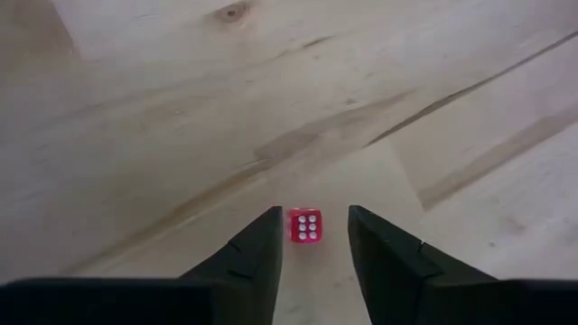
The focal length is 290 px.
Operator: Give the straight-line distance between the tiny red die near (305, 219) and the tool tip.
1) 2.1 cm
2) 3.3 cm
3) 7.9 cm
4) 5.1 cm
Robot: 1
